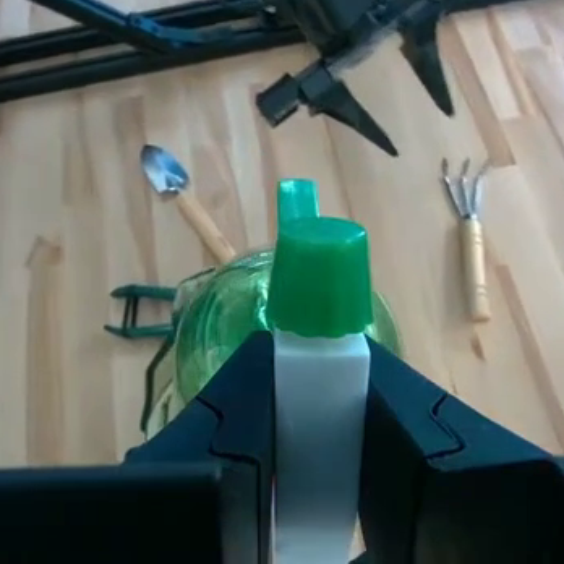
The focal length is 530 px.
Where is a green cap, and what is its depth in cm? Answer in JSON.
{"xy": [320, 290], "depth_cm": 8.2}
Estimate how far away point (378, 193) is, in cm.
49.7
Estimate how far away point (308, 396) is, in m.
0.08
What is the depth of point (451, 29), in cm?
56.7
